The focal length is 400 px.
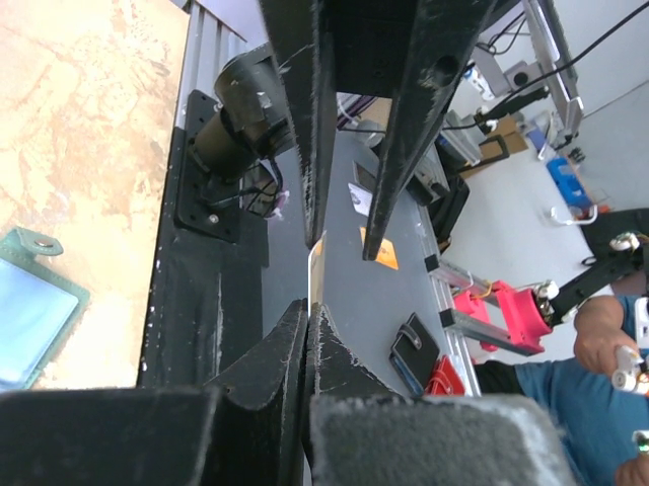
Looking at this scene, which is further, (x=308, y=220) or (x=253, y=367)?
(x=308, y=220)

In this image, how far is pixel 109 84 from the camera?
15.66 inches

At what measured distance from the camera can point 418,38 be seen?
0.119m

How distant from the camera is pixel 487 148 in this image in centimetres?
214.4

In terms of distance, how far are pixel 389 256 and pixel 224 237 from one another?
13.12 inches

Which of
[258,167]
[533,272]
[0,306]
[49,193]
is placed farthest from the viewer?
[533,272]

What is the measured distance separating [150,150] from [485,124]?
4.303ft

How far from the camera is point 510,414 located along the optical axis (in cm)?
3.2

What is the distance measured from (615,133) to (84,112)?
316.6 cm

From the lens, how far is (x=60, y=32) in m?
0.380

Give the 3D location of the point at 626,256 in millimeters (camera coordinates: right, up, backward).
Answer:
(635, -22, -840)

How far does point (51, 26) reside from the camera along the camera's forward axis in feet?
1.234

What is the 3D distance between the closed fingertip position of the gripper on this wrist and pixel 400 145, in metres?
0.069

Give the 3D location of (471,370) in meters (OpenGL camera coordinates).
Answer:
(0.244, -0.216, -0.685)

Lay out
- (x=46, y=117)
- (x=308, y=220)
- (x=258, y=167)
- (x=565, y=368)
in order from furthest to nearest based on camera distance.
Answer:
(x=565, y=368)
(x=258, y=167)
(x=46, y=117)
(x=308, y=220)

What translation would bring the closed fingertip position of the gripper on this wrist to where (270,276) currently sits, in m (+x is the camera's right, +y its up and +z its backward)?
(-0.059, -0.009, -0.288)

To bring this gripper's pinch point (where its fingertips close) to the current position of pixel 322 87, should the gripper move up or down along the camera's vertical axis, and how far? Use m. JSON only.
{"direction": "up", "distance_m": 0.081}

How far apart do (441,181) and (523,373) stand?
0.547m

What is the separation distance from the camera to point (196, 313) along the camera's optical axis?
1.143 ft

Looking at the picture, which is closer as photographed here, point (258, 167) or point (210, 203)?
point (210, 203)

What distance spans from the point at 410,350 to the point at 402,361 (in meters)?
0.032

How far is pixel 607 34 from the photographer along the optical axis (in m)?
0.439

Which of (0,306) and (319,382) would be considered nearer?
(319,382)

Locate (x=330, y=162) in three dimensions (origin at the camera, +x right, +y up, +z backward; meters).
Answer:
(0.000, 0.036, -0.172)

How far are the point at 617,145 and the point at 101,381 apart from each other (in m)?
3.172

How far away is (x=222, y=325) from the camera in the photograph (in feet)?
1.184

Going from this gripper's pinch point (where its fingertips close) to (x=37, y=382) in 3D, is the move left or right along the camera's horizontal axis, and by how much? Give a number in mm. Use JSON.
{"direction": "left", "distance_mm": 177}
